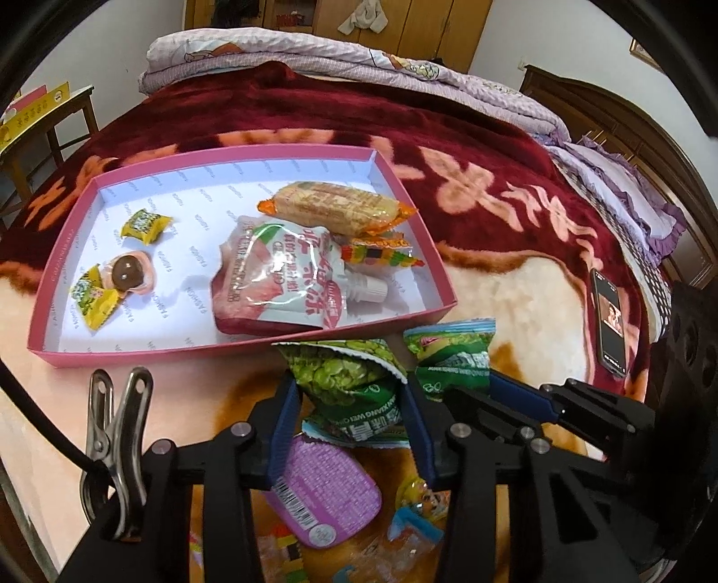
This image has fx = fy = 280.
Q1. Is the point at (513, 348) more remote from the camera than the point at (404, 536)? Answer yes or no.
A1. yes

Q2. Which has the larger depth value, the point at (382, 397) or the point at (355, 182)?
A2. the point at (355, 182)

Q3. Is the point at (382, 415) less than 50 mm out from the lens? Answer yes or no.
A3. no

